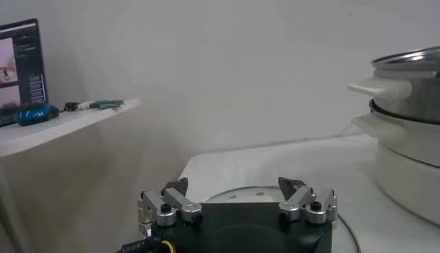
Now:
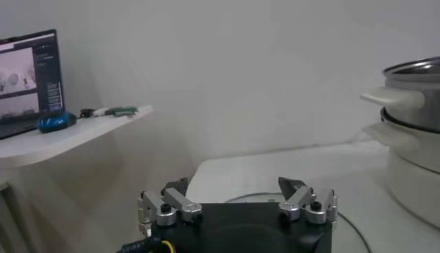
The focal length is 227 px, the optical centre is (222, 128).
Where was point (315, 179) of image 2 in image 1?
[306, 174]
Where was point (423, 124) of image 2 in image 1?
[410, 113]
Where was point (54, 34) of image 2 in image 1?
[36, 24]
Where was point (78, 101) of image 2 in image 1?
[64, 95]
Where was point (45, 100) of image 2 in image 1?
[26, 93]
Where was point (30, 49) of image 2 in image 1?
[10, 39]
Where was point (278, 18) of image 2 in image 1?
[268, 10]
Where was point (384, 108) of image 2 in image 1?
[373, 99]
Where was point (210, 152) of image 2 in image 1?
[200, 147]
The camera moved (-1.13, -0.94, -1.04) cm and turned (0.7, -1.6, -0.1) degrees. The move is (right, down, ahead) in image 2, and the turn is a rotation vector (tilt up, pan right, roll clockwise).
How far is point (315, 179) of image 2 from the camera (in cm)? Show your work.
Match in image 1: (306, 174)
Lens distortion: small
Without the rotation = (306, 174) rotated by (-0.7, 1.6, 0.1) degrees = (313, 178)
Parallax in x = 313 - 315 = -2 px, too small to triangulate
Estimated depth ≈ 50.1 cm
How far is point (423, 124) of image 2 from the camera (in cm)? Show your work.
Match in image 1: (410, 113)
Lens distortion: small
Without the rotation = (410, 113) rotated by (-0.7, 1.6, 0.1) degrees = (421, 116)
Parallax in y = 116 - 124 = -8 px, too small to triangulate
Estimated depth ≈ 29.6 cm
